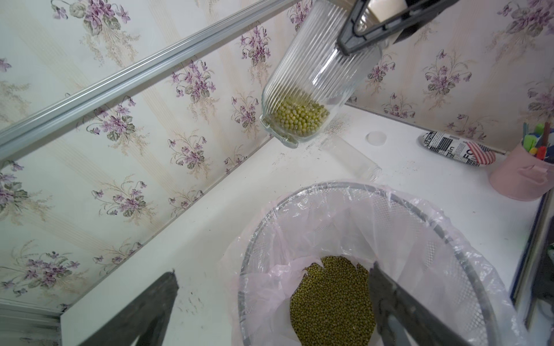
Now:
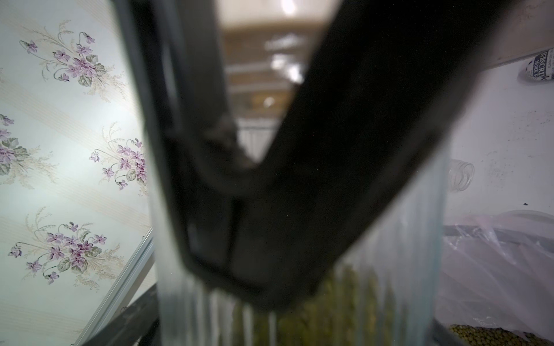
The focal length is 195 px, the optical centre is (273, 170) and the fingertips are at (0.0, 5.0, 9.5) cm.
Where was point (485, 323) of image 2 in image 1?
[345, 253]
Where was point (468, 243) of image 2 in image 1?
[377, 198]
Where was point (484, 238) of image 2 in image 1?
[385, 196]
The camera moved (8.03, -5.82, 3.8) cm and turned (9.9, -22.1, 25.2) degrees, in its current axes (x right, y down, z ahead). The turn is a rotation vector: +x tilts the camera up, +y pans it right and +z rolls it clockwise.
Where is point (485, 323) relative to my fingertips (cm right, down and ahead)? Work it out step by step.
Same point in image 1: (345, 253)
Lens distortion: small
Corrected for the turn = (345, 253) rotated by (-9.9, 22.1, -25.2) degrees = (519, 254)
Shift in y = 254 - 323 = -69 px
Pixels from centre = 254 - 170 = 84 px
Depth = (focal length * move down - pixels from centre * move ahead) / shift = (195 * (-5.82) - 84 * 3.8) / (-69) = (-1134.9 - 319.2) / (-69) = -1454.1 / (-69) = 21.1 cm
Right of the camera ≈ 23.0 cm
Down from the camera ≈ 15.6 cm
Offset = (right, down, depth) - fingertips = (23.0, 15.6, 21.1) - (0.0, 5.0, 9.5) = (23.0, 10.6, 11.6) cm
Would the fingertips close on that exact spot? no
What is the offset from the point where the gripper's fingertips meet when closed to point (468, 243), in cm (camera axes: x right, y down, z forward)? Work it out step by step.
Same point in image 1: (377, 198)
Lens distortion: small
Corrected for the turn = (377, 198) rotated by (-9.9, 22.1, -25.2) degrees = (522, 162)
Shift in y = 162 - 243 = -81 px
Pixels from centre = 162 - 170 = -8 px
Depth = (focal length * move down - pixels from centre * move ahead) / shift = (195 * (-5.82) - (-8) * 3.8) / (-81) = (-1134.9 - (-30.4)) / (-81) = -1104.5 / (-81) = 13.6 cm
Right of the camera ≈ 13.6 cm
Down from the camera ≈ 4.8 cm
Offset = (right, down, depth) - fingertips = (13.6, 4.8, 13.6) - (0.0, 5.0, 9.5) = (13.6, -0.2, 4.1) cm
Would the fingertips close on that exact spot? no
